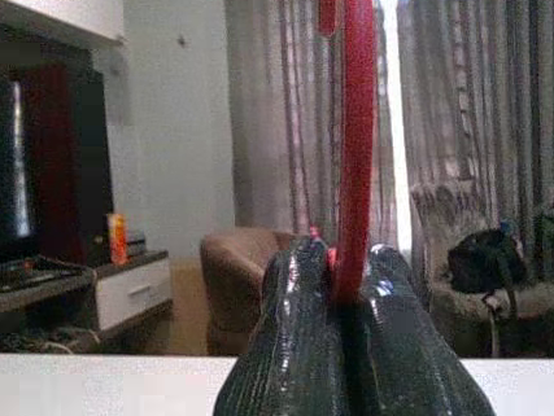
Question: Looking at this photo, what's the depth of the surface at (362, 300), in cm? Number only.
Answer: 7.6

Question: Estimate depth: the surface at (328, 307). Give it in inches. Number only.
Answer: 2.9

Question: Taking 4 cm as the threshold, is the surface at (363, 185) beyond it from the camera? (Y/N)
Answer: Y

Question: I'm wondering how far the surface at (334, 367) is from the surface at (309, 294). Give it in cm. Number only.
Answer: 1.3

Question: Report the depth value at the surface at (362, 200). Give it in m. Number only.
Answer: 0.070

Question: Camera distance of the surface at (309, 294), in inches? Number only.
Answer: 3.0

